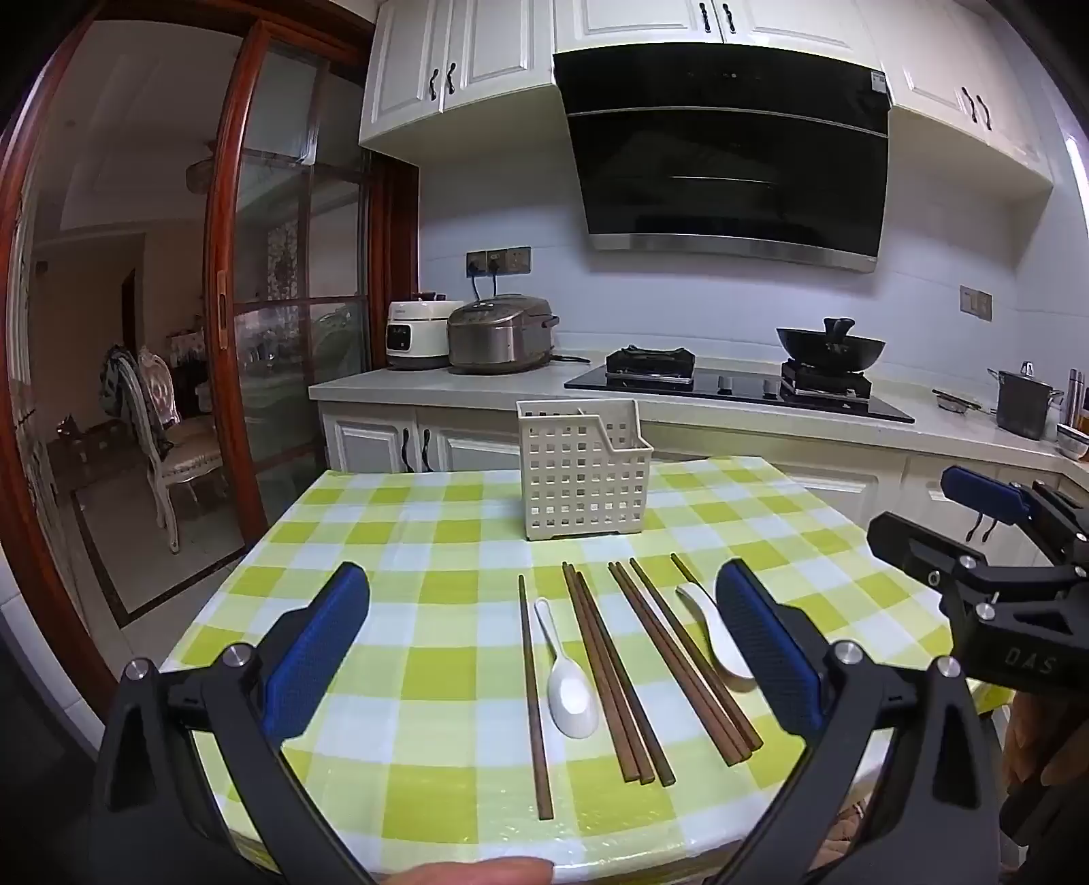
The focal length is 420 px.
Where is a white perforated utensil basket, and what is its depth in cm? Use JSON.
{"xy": [584, 450], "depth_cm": 45.1}
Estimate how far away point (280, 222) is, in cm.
101.3
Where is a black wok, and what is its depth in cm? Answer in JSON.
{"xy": [834, 351], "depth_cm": 76.6}
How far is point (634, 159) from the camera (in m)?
0.939
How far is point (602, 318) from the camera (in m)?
1.344
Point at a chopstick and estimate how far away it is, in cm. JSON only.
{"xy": [542, 791], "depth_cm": 19.1}
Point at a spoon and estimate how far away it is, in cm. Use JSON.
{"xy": [572, 704], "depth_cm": 24.3}
